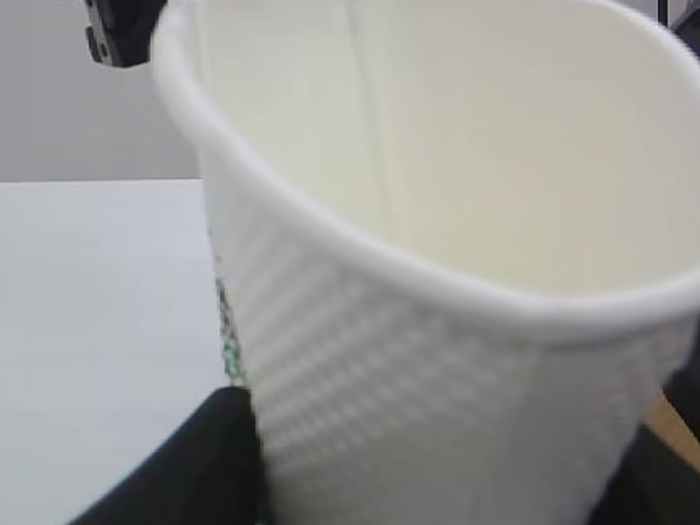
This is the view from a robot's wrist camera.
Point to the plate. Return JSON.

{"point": null}

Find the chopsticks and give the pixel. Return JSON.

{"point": null}

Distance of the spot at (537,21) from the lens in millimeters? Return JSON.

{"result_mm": 114}

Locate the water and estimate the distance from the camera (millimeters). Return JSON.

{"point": null, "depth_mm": null}

